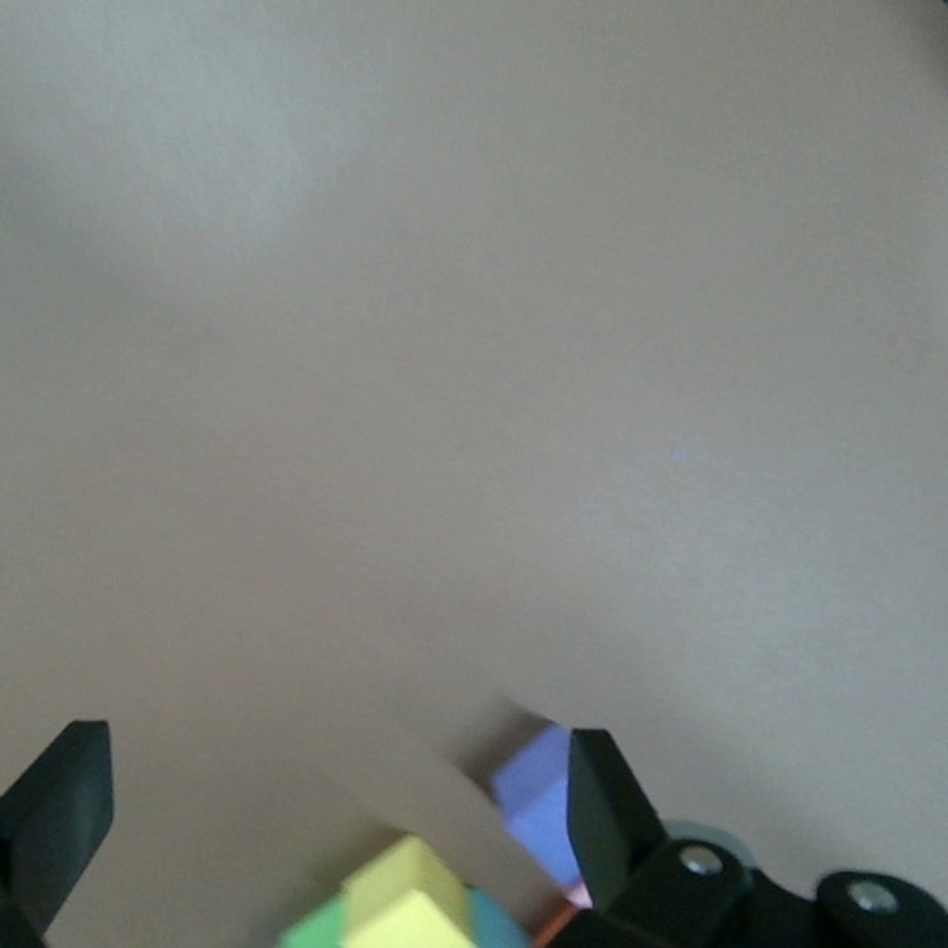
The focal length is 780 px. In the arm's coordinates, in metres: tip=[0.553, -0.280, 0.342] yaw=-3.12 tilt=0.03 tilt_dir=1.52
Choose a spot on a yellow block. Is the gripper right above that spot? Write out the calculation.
Yellow block: at (408, 902)
Where the gripper would land: (376, 505)
Error right in the picture ≈ 0.017 m
Error up in the picture ≈ -0.247 m
Picture right, in the arm's axes = (cos(yaw), sin(yaw)) = (cos(-3.12), sin(-3.12)) = (-1.000, -0.022)
Picture up, in the arm's axes = (-sin(yaw), cos(yaw)) = (0.022, -1.000)
Move = error right × picture right + error up × picture up = 0.017 × (-1.000, -0.022) + (-0.247) × (0.022, -1.000) = (-0.022, 0.247) m
Target = tip + move = (0.553, -0.280) + (-0.022, 0.247) = (0.531, -0.033) m
Length of the move = √((-0.022)² + 0.247²) = 0.248 m
Lined up (within 0.02 m)? 0.248 ≥ 0.02, so no
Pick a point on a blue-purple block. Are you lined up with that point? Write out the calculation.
Blue-purple block: at (529, 788)
Where the gripper would land: (376, 505)
Error right in the picture ≈ 0.095 m
Error up in the picture ≈ -0.180 m
Picture right, in the arm's axes = (cos(yaw), sin(yaw)) = (cos(-3.12), sin(-3.12)) = (-1.000, -0.022)
Picture up, in the arm's axes = (-sin(yaw), cos(yaw)) = (0.022, -1.000)
Move = error right × picture right + error up × picture up = 0.095 × (-1.000, -0.022) + (-0.180) × (0.022, -1.000) = (-0.099, 0.178) m
Target = tip + move = (0.553, -0.280) + (-0.099, 0.178) = (0.454, -0.102) m
Length of the move = √((-0.099)² + 0.178²) = 0.204 m
Lined up (within 0.02 m)? 0.204 ≥ 0.02, so no
